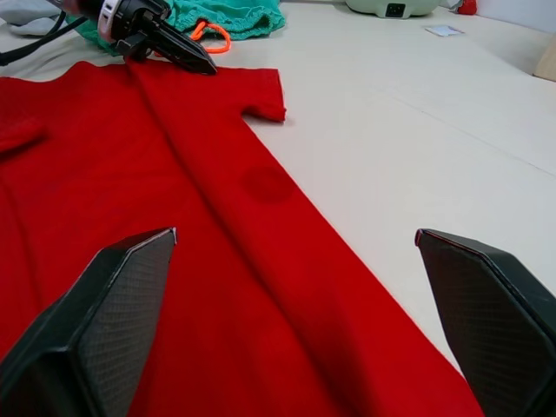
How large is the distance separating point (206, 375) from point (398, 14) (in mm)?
685

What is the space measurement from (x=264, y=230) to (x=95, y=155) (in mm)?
142

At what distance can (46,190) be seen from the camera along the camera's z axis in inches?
8.38

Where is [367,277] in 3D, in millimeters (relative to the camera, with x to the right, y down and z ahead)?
(45, 36, 172)

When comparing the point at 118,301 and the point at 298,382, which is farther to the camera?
the point at 298,382

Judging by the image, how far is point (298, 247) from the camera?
0.605 ft

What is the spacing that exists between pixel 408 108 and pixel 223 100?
0.176 m

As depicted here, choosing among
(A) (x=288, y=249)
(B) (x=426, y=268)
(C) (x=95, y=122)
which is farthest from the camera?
(C) (x=95, y=122)

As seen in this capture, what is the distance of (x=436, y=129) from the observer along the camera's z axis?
29.6 centimetres

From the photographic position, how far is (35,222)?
0.634 ft

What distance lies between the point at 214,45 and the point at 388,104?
0.247 metres

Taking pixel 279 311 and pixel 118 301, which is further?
pixel 279 311

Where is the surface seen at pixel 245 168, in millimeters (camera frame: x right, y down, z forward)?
(-23, -26, 236)

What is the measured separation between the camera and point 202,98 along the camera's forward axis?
0.312 metres

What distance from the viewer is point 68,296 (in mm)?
61

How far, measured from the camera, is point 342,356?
139 mm

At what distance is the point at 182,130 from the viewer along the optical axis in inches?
10.39

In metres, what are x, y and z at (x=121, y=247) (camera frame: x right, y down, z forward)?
(-0.035, 0.009, 0.076)

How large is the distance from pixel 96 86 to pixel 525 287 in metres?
0.353

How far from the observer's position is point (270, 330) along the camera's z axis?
0.151 metres

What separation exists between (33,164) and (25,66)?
222 millimetres

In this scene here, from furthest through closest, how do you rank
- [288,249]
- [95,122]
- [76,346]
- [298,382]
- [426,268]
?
[95,122] → [288,249] → [298,382] → [426,268] → [76,346]

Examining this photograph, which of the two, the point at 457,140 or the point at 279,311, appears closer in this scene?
the point at 279,311
